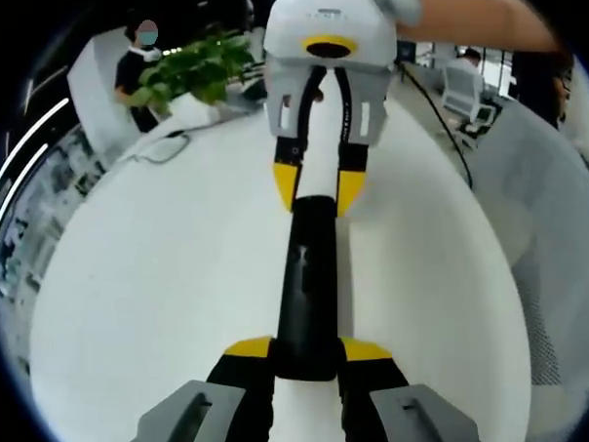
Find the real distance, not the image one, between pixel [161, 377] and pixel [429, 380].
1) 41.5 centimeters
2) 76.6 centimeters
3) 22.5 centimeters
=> 3
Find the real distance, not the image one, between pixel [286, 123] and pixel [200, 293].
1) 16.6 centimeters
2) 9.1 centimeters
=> 1
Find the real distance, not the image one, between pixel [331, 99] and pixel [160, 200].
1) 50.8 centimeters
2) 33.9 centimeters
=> 1
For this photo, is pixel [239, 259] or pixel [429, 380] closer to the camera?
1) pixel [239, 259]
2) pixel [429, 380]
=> 2
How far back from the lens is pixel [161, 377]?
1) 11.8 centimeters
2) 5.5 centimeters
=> 1
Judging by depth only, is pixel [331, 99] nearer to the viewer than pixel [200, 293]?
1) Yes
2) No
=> 2
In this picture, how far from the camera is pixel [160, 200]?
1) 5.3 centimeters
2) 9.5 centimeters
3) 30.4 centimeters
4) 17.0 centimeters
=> 3
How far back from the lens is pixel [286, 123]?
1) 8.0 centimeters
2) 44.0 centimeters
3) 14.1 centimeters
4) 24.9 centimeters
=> 3
